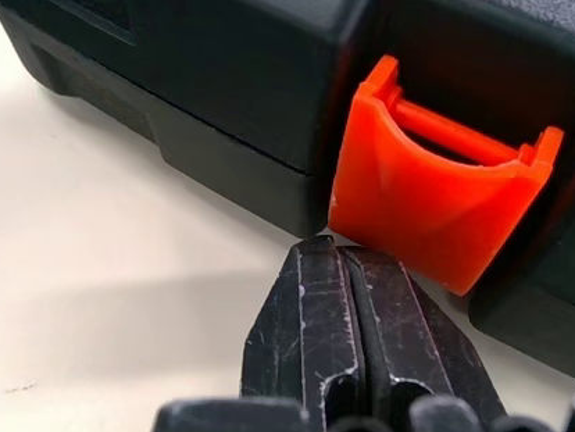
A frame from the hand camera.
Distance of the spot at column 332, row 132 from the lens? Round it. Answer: The camera sees the spot at column 332, row 132 at a depth of 8 centimeters.
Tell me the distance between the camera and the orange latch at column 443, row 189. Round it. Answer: Looking through the camera, the orange latch at column 443, row 189 is about 7 centimeters away.
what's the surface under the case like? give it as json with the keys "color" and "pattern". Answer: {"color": "off-white", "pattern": "mostly plain"}
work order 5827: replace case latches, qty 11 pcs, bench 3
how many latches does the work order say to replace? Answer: 11 pcs
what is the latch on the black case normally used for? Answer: it's normally used to hold the case shut.
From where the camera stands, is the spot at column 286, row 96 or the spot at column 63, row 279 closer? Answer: Checking the spot at column 286, row 96 against the spot at column 63, row 279, the one with less depth is the spot at column 286, row 96.
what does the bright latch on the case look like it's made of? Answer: it looks like it's made of plastic.
